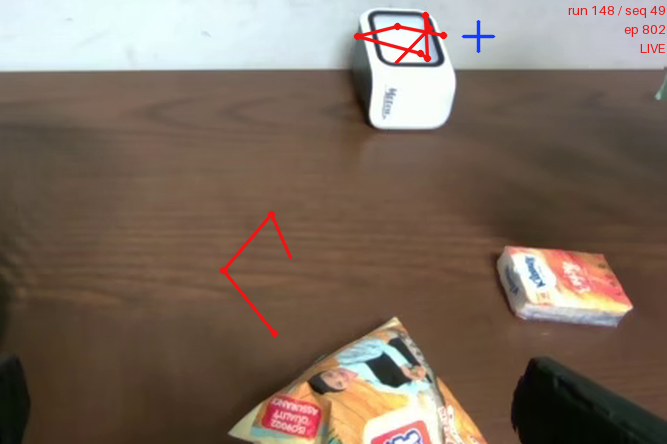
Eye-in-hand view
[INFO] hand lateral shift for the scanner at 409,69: 5.3 in right
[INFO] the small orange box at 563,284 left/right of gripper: right
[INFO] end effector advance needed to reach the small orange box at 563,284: 8.7 in
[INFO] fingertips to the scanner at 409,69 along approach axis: 16.7 in
